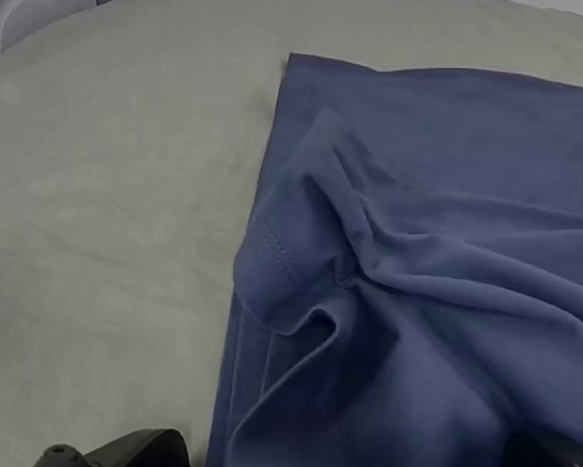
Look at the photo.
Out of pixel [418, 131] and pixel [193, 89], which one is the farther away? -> pixel [193, 89]
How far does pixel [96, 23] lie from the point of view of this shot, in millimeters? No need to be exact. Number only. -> 536
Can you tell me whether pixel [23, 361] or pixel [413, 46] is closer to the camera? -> pixel [23, 361]
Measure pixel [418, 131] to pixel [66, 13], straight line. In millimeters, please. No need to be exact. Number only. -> 989
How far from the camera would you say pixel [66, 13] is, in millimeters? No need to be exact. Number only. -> 811
